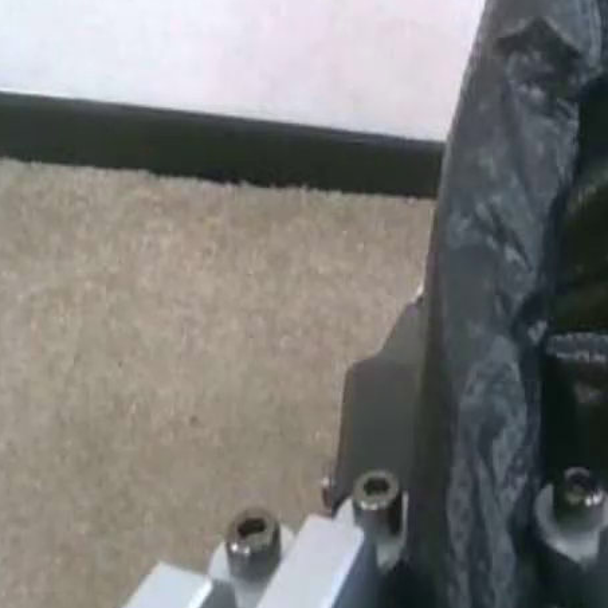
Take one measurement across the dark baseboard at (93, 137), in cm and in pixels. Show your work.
True size ≈ 5.3 cm
Edge pixels: (90, 165), (97, 102)
Apparent size = √((97 − 90)² + (165 − 102)²) = 63 px
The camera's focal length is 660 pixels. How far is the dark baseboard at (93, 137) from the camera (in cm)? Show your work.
Distance from the camera = focal length × true size ÷ apparent size = 660 × 5.3 ÷ 63 = 55.5 cm
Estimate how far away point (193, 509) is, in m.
0.469
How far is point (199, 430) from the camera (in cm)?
49.9
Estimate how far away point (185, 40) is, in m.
0.523
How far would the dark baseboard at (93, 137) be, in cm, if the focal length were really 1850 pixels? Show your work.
Distance from the camera = focal length × true size ÷ apparent size = 1850 × 5.3 ÷ 63 = 155.6 cm
